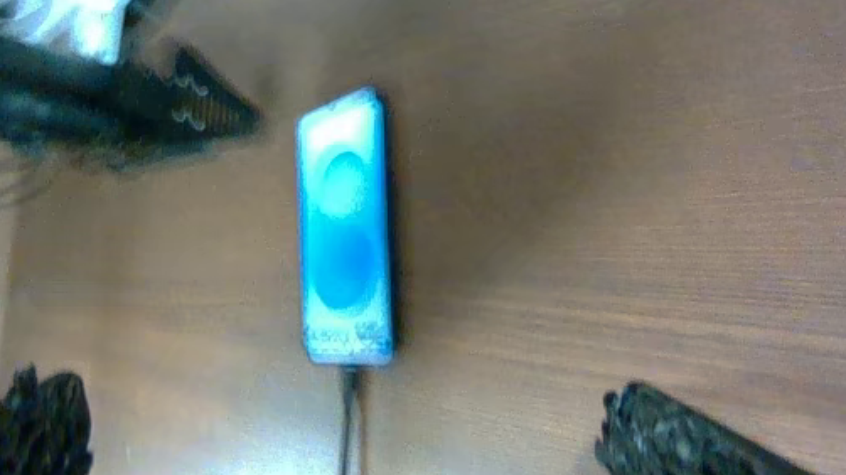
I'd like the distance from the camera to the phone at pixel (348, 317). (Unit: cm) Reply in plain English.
From the viewpoint of this photo, the phone at pixel (348, 317) is 32 cm away.
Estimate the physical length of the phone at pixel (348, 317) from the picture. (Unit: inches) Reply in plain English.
The true length of the phone at pixel (348, 317), not its pixel size, is 7 in.
